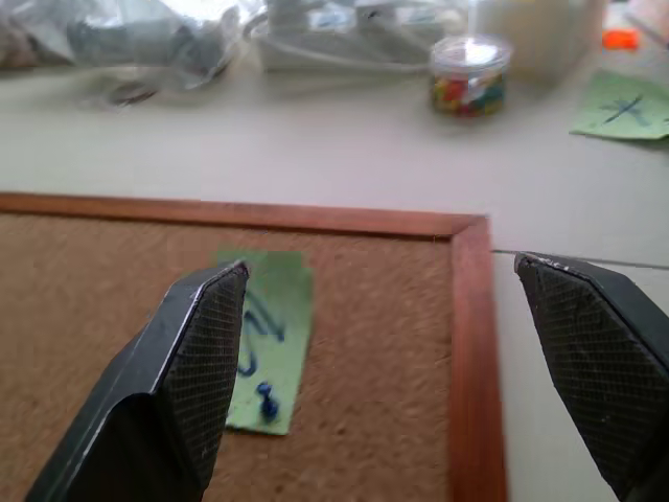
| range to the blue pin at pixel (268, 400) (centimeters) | 15.5 |
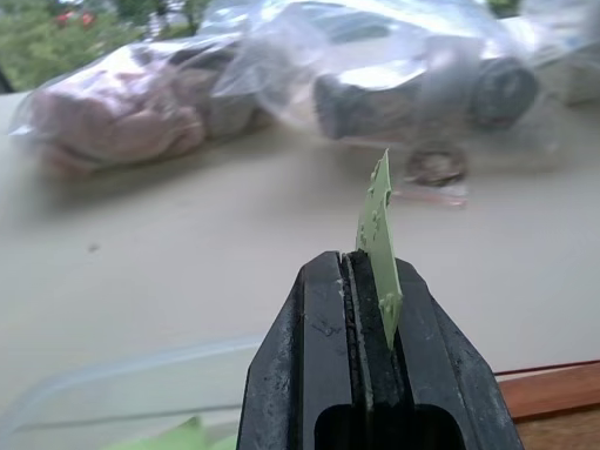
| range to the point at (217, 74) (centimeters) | 36.8 |
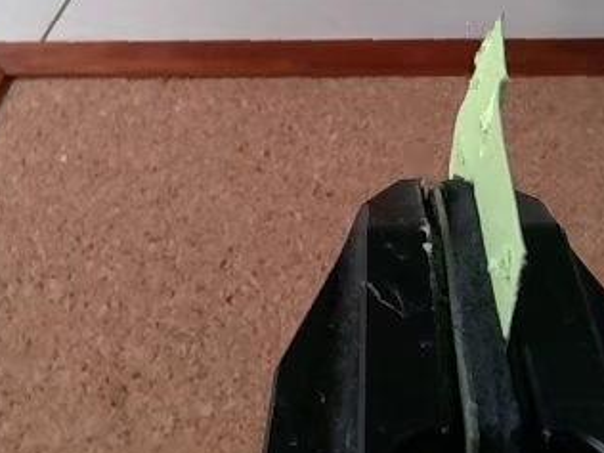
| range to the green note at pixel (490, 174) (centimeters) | 7.9 |
